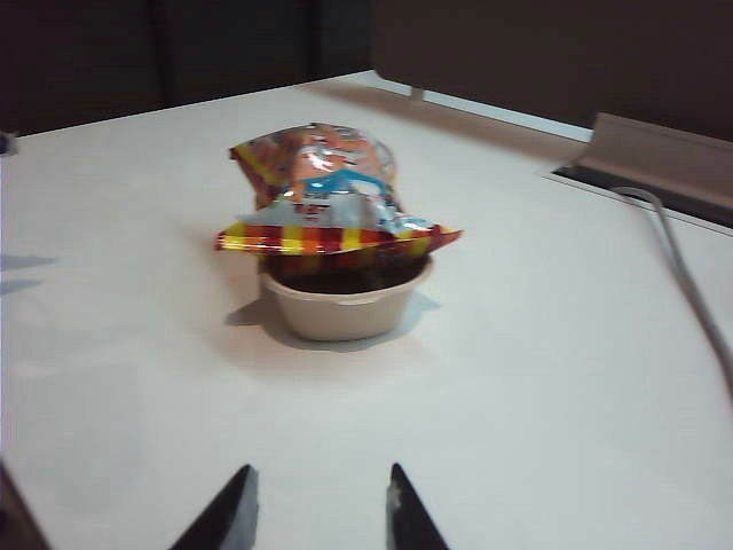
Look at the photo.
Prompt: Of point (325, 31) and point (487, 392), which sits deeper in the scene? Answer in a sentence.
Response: Of the pair point (325, 31) and point (487, 392), the one farther out is point (325, 31).

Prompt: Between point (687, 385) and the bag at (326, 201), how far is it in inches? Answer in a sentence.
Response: The real-world distance between the bag at (326, 201) and point (687, 385) is approximately 9.6 inches.

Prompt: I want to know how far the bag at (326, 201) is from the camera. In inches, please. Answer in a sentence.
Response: Measured from the camera, the bag at (326, 201) is 12.0 inches away.

